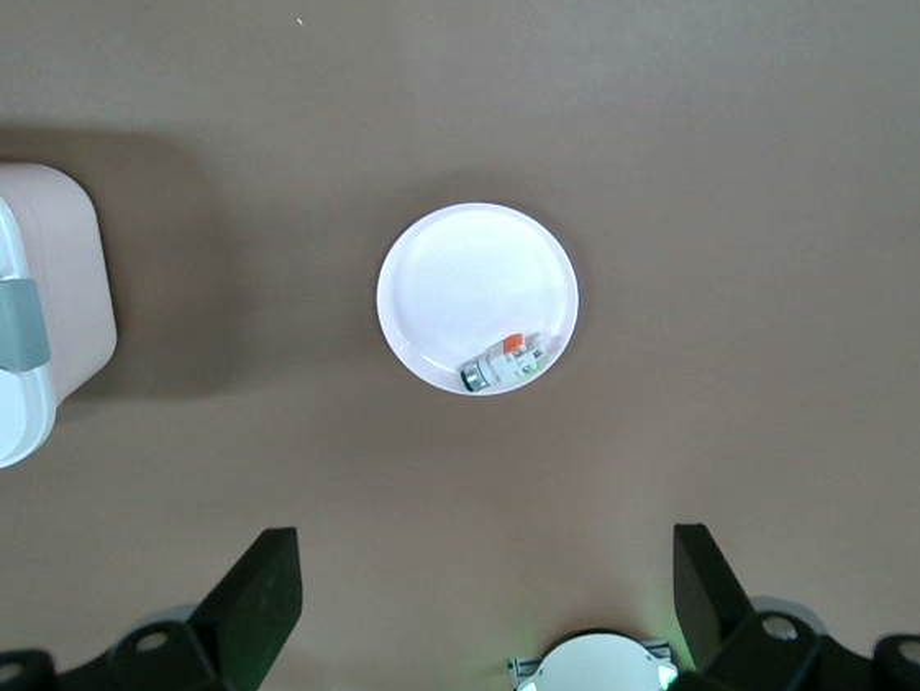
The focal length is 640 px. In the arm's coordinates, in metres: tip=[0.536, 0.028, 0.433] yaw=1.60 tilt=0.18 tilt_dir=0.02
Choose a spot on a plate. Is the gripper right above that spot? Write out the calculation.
Plate: at (451, 278)
Going straight down, the gripper lands at: (512, 231)
Gap right in the image ≈ -0.056 m
Gap up in the image ≈ -0.043 m
Image right, in the arm's axes = (cos(yaw), sin(yaw)) = (cos(1.60), sin(1.60)) = (-0.029, 1.000)
Image up, in the arm's axes = (-sin(yaw), cos(yaw)) = (-1.000, -0.029)
Move = gap right × image right + gap up × image up = -0.056 × (-0.029, 1.000) + (-0.043) × (-1.000, -0.029) = (0.045, -0.055) m
Target = tip + move = (0.536, 0.028) + (0.045, -0.055) = (0.581, -0.027) m
Distance to move = √(0.045² + (-0.055)²) = 0.071 m
Lined up (within 0.02 m)? 0.071 ≥ 0.02, so no
